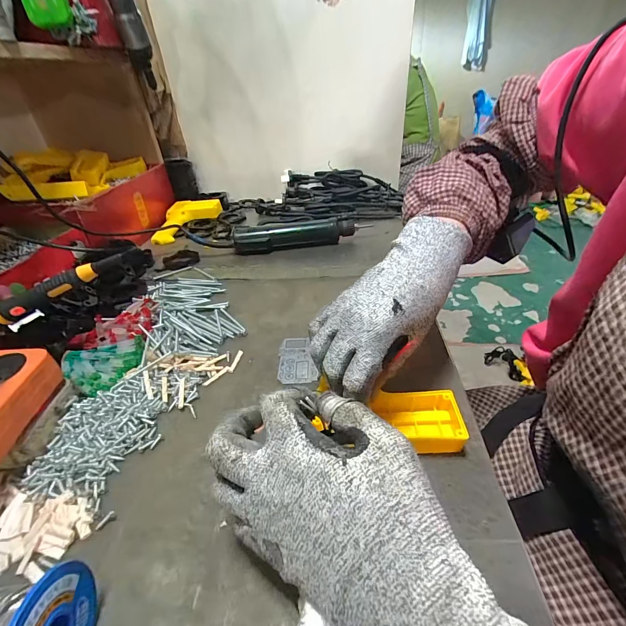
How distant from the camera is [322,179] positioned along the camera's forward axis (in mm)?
739

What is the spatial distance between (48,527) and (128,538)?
56 mm

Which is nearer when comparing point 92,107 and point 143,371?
point 143,371

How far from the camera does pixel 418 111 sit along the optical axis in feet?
3.644

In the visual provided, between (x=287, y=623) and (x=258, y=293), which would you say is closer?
(x=287, y=623)

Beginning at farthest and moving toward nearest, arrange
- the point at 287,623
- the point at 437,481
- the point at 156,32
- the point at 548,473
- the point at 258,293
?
the point at 156,32 > the point at 258,293 > the point at 548,473 > the point at 437,481 > the point at 287,623

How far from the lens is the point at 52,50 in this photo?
454mm

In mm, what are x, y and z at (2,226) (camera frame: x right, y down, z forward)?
(-485, -135, 511)

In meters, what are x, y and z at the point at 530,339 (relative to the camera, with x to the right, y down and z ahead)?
(0.268, 0.033, 0.404)

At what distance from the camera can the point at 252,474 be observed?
0.169 meters

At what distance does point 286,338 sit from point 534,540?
0.310m

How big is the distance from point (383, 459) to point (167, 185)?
741mm

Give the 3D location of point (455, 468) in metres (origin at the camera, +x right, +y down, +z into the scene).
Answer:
(0.107, 0.118, 0.247)

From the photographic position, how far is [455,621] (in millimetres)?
126

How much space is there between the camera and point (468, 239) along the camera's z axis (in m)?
0.267

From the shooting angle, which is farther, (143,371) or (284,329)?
(284,329)

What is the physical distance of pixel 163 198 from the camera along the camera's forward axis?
2.398ft

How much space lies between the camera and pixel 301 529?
154mm

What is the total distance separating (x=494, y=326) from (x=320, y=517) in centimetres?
161.7

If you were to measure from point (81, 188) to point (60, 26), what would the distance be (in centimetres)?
22.4

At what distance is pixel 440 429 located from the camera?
0.886ft

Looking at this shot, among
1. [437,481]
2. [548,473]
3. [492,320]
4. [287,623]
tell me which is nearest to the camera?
[287,623]

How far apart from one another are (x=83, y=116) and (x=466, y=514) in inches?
38.41
